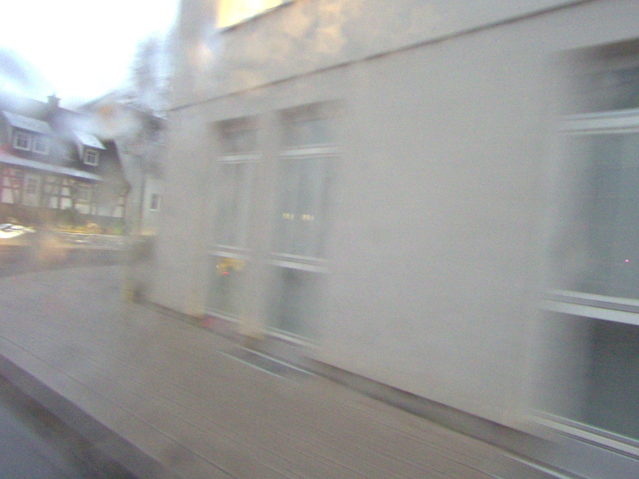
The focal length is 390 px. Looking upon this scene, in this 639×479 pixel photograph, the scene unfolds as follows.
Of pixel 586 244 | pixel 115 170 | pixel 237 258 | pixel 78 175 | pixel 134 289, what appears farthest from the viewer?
pixel 115 170

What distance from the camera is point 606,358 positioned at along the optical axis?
2899 millimetres

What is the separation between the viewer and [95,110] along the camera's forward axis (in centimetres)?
633

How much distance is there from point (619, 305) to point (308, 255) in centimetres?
293

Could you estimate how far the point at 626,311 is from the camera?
8.70ft

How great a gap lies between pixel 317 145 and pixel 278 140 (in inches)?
20.9

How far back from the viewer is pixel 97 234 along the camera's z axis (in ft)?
87.6

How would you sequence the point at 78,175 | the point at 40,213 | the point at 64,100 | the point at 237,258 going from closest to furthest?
the point at 237,258
the point at 64,100
the point at 40,213
the point at 78,175

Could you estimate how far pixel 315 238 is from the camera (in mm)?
4769

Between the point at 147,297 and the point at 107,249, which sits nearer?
the point at 147,297

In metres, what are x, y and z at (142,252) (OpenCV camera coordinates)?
(-3.37, 0.24, 7.55)

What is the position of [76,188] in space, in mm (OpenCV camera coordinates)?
(-16859, -3388, 27763)

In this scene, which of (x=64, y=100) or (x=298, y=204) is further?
(x=64, y=100)

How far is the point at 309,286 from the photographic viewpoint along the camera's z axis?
4.49m

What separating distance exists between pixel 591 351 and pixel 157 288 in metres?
5.70

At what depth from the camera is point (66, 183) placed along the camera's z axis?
27.3 metres

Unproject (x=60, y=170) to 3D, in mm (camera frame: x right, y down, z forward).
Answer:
(-17380, -4457, 26932)

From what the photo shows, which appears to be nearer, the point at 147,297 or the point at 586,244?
the point at 586,244

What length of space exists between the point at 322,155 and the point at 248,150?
1.33 meters

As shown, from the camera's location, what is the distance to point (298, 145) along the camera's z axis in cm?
487

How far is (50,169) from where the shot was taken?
26.2 m

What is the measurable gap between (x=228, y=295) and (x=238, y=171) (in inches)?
68.7

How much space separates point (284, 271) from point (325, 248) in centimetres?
97
